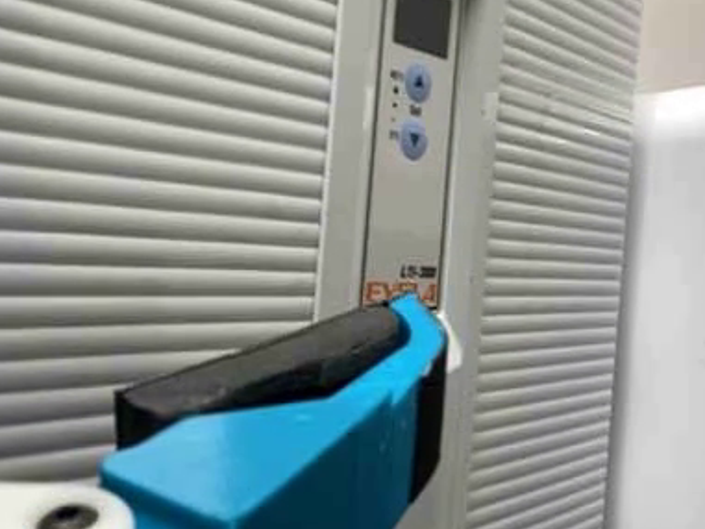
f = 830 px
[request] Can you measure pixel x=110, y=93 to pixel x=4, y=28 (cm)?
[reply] Around 2.7 centimeters
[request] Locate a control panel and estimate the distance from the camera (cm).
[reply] x=409, y=135, 26.3 centimeters
